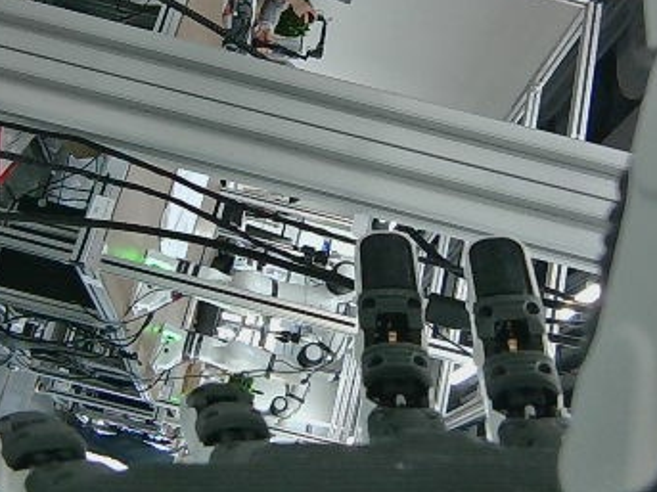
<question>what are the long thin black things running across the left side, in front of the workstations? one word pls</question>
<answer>Cables</answer>
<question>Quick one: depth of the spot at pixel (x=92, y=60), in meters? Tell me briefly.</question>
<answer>Maybe 0.440 m.</answer>
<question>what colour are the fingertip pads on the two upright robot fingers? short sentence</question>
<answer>The fingertip pads are black.</answer>
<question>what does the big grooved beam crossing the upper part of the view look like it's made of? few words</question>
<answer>Extruded aluminium</answer>
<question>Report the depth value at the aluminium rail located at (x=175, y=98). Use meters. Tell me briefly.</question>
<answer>About 0.439 m from the camera.</answer>
